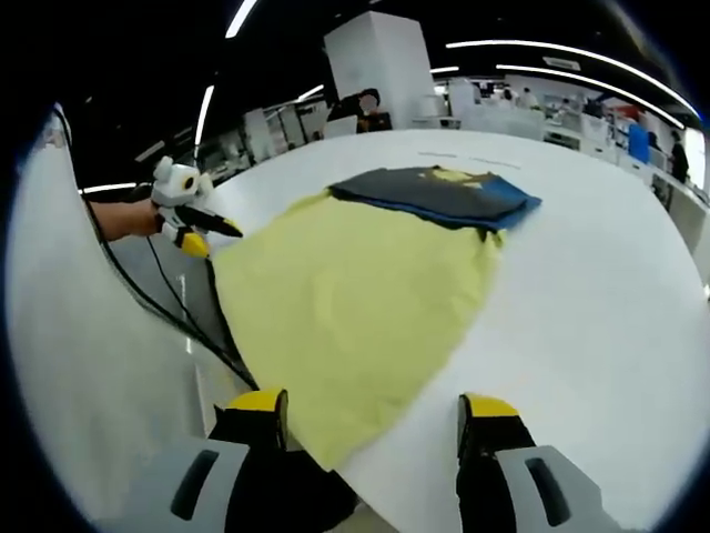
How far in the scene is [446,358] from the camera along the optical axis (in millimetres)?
131

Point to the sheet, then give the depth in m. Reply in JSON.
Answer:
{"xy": [345, 299], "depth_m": 0.192}

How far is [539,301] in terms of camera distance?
0.142 m

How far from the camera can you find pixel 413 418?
0.360ft

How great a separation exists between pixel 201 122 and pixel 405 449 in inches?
244.11

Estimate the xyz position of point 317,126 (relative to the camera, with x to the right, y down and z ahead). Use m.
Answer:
(-1.025, -3.371, 4.175)

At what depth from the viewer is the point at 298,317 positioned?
0.619 ft

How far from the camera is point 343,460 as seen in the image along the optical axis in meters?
0.098

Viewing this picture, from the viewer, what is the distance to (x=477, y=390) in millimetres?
112

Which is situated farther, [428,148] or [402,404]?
[428,148]

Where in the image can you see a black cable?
(181,324)

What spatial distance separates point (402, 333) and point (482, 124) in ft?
4.073

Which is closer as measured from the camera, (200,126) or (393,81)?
(393,81)

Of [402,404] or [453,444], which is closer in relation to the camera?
[453,444]

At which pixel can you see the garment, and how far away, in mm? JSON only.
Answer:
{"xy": [437, 197], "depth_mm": 295}

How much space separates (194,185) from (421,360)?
417 millimetres

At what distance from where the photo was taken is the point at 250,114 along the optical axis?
3900 millimetres

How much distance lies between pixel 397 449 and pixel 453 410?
0.119ft

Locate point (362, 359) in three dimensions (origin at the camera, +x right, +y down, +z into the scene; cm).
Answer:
(-0.2, 4.9, 14.6)

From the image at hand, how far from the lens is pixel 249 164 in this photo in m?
4.441
